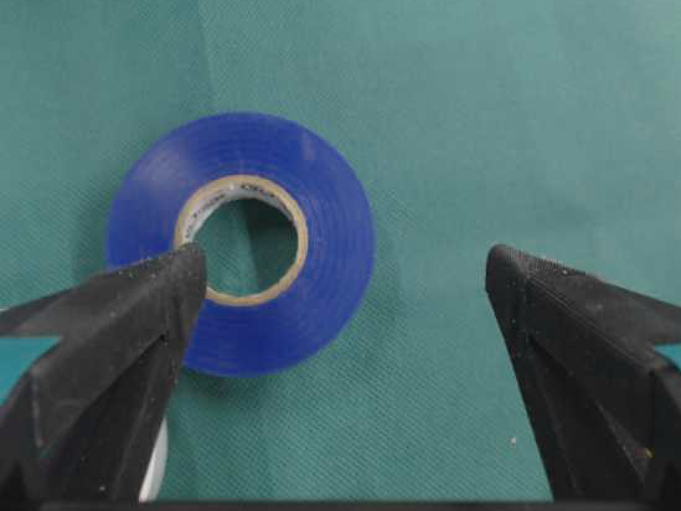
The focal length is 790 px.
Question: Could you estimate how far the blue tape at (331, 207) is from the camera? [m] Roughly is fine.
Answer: 0.22 m

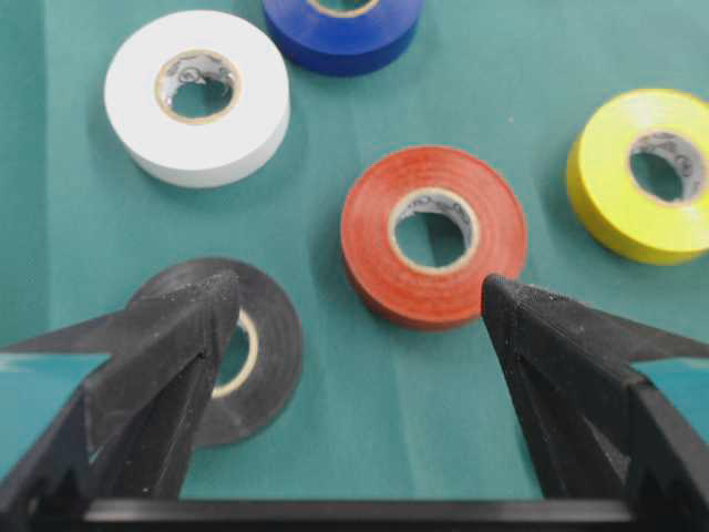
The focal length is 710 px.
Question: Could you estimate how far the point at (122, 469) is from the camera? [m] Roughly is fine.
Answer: 0.13 m

